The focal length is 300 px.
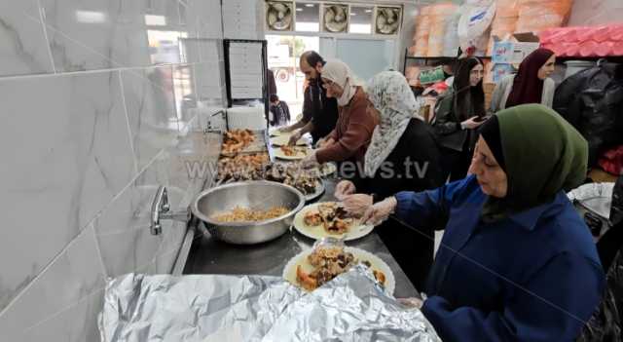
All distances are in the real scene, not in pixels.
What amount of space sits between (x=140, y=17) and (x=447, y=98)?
2807 millimetres

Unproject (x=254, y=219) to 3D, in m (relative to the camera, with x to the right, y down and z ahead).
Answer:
(-0.23, 0.20, 1.22)

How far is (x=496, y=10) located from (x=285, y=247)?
13.1ft

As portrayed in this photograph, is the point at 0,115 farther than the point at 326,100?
No

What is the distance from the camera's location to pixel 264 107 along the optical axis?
3.22m

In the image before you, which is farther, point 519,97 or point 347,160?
point 519,97

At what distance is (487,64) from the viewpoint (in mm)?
3832

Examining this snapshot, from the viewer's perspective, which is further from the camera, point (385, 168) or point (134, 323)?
point (385, 168)

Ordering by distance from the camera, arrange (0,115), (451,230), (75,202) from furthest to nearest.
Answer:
(451,230), (75,202), (0,115)

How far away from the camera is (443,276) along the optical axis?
39.8 inches

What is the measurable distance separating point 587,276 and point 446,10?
489cm

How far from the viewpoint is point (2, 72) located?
34 cm

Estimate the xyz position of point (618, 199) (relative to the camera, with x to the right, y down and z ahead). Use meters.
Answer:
(0.89, 0.08, 0.88)

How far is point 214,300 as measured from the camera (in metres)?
0.54

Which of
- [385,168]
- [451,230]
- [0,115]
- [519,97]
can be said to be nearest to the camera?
[0,115]

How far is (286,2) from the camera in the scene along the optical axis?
5.16 meters

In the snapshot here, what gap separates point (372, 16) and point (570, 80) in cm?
381

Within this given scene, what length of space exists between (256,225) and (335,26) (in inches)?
210

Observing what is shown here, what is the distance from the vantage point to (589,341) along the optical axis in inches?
15.1

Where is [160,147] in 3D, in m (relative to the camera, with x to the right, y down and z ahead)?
(-0.45, -0.07, 0.90)

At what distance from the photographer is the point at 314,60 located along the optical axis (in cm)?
295

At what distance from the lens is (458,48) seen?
4422mm

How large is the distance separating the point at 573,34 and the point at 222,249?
3.19 metres
